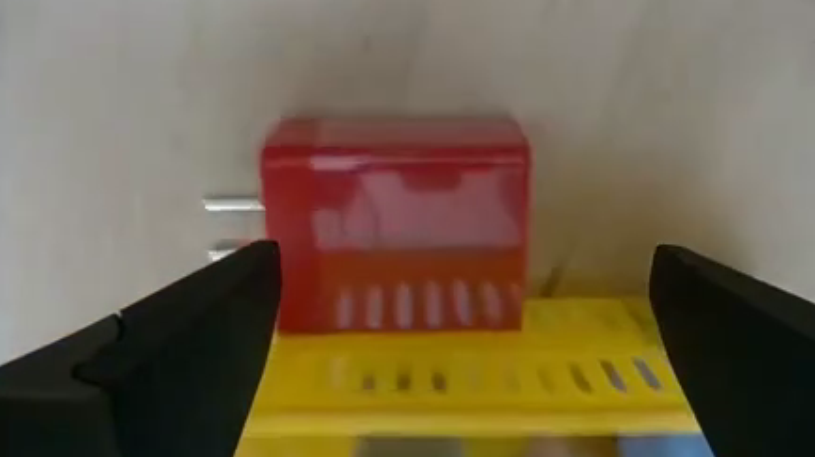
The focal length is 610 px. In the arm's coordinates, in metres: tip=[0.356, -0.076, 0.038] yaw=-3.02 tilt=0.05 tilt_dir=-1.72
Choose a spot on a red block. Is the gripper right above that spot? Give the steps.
Red block: pixel (396, 224)
Where the gripper would land: (453, 225)
Gap right in the picture: about -0.012 m
Gap up in the picture: about 0.000 m
Picture right, in the arm's axes = (cos(yaw), sin(yaw)) = (cos(-3.02), sin(-3.02)) = (-0.993, -0.121)
Picture up, in the arm's axes = (-sin(yaw), cos(yaw)) = (0.121, -0.993)
Move = gap right * picture right + gap up * picture up = -0.012 * (-0.993, -0.121) + 0.000 * (0.121, -0.993) = (0.012, 0.001) m
Goal = tip + move = (0.356, -0.076) + (0.012, 0.001) = (0.368, -0.075) m
Length of the move = sqrt(0.012^2 + 0.001^2) = 0.012 m
Lined up (within 0.02 m)? 0.012 < 0.02, so yes
